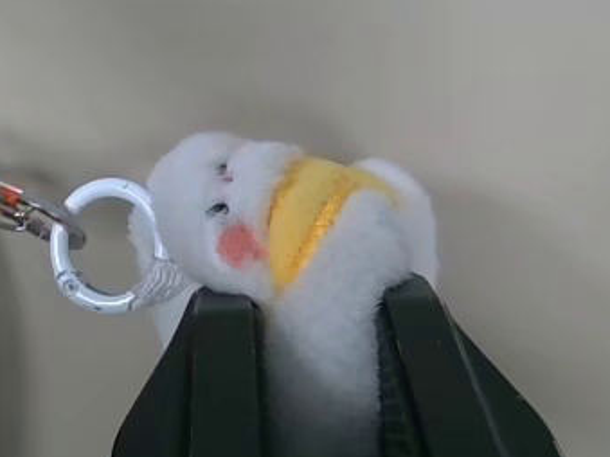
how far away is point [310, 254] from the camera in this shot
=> ~3.2 inches
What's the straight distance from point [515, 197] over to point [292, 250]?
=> ~2.4 inches
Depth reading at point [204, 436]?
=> ~2.6 inches
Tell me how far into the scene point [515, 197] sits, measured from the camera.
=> ~5.1 inches
